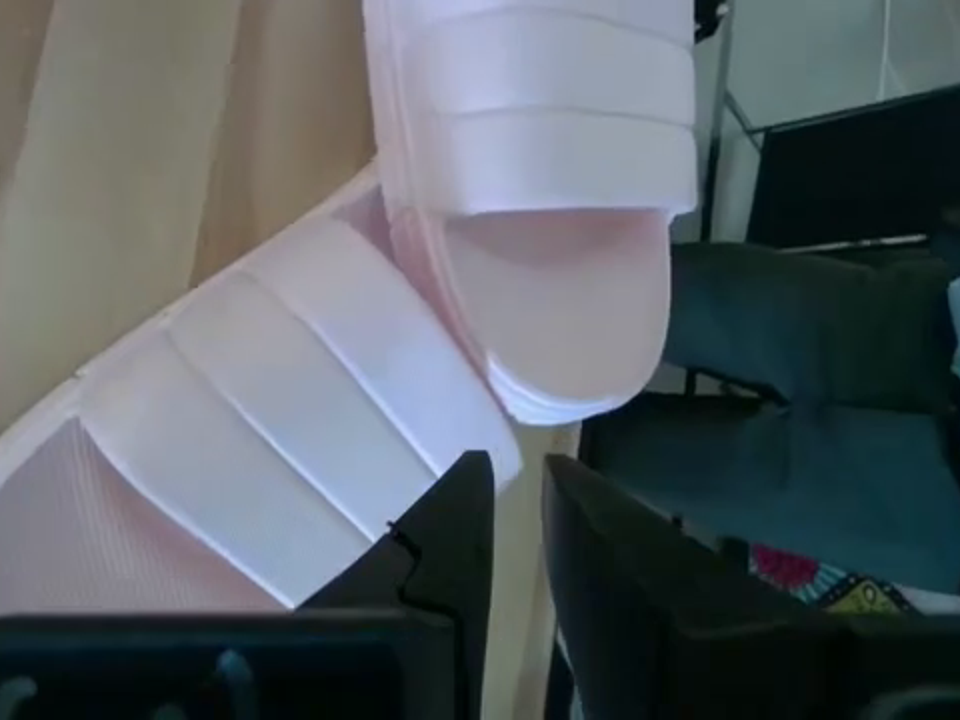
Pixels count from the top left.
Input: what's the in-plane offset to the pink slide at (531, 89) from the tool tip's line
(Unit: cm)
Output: 0.8cm to the right and 6.6cm up should do it.
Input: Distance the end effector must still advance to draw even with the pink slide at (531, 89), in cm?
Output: 8.0cm or so.
